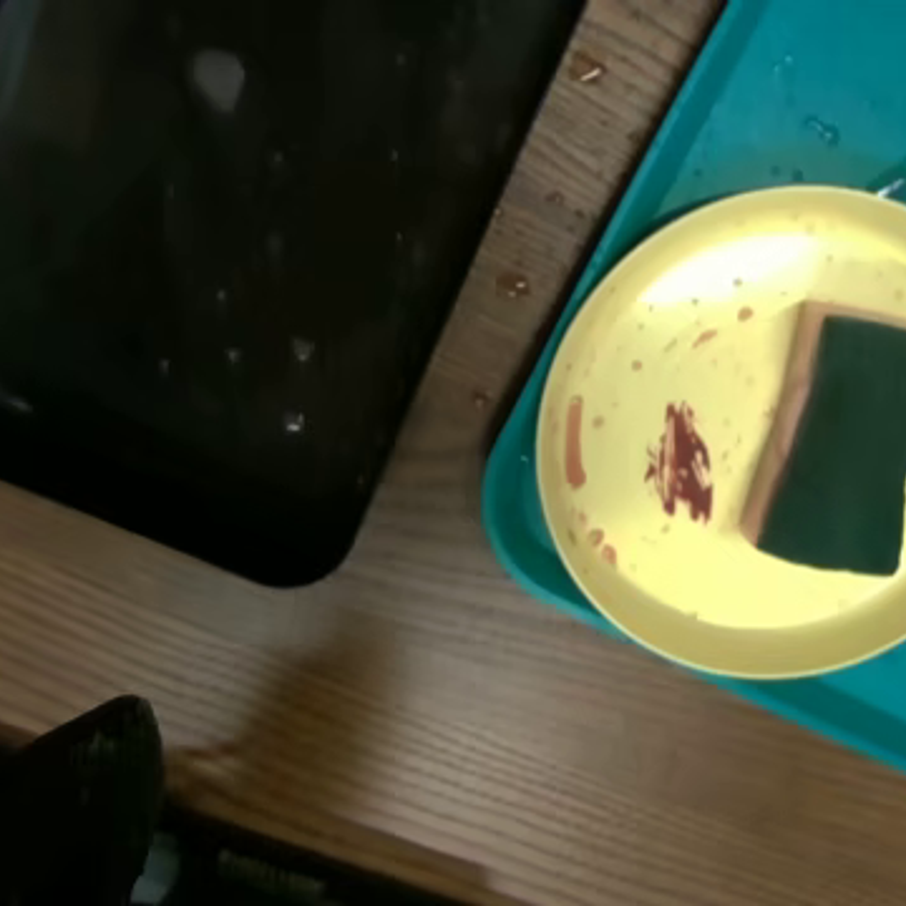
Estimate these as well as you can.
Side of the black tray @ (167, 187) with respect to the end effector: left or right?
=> left
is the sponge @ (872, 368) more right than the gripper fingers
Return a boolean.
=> true
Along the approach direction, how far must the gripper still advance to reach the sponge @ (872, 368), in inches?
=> about 7.7 in
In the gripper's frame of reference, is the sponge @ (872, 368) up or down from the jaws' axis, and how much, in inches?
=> down: 1.0 in
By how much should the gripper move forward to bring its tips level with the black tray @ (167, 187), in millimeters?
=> about 226 mm
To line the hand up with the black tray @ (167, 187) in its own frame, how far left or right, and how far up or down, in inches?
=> left: 5.4 in, up: 1.2 in
